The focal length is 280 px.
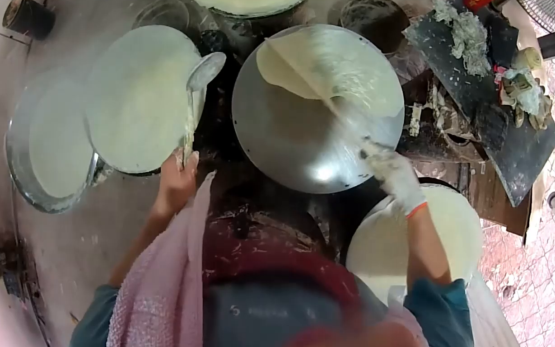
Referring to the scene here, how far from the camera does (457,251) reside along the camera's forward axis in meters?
0.62

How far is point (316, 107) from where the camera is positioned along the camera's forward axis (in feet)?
1.91

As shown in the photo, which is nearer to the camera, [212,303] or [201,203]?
[212,303]

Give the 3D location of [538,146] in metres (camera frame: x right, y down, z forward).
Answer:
(0.803, -0.079, 0.571)

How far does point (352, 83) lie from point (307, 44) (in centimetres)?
13.4

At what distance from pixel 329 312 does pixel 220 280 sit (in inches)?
4.63

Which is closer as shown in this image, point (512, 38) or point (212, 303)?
point (212, 303)

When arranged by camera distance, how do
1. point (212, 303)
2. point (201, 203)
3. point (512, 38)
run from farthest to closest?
point (512, 38), point (201, 203), point (212, 303)

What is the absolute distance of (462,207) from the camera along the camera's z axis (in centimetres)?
58.2

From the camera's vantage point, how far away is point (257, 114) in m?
0.60

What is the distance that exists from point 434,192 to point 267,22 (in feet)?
2.08

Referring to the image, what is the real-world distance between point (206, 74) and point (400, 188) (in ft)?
1.42

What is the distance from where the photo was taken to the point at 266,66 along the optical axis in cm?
56.8

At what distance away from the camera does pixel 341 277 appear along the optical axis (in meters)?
0.34

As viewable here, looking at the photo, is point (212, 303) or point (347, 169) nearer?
point (212, 303)

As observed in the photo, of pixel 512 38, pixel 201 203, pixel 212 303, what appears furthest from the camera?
pixel 512 38

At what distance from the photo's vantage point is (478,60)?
537mm

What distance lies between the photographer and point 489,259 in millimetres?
1421

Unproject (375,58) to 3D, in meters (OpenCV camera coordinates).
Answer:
(0.224, -0.265, 0.575)

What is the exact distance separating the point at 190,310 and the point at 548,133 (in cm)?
104.1

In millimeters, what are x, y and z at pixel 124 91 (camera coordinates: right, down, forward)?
(-385, -201, 600)

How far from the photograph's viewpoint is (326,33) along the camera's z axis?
1.881 feet

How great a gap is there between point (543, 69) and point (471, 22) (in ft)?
2.58
